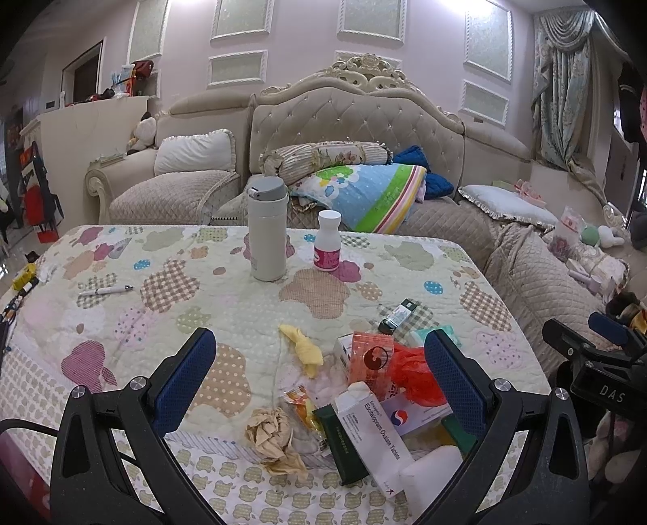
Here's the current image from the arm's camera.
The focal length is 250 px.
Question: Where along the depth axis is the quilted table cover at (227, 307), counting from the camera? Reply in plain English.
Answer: 0.371 meters from the camera.

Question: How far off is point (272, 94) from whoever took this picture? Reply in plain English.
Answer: Looks like 1.399 meters.

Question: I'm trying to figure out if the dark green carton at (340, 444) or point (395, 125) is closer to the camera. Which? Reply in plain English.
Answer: The dark green carton at (340, 444), I think.

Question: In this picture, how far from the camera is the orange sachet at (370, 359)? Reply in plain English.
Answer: Somewhere near 0.252 meters.

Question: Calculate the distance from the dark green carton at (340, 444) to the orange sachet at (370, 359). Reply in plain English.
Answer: My estimate is 0.098 meters.

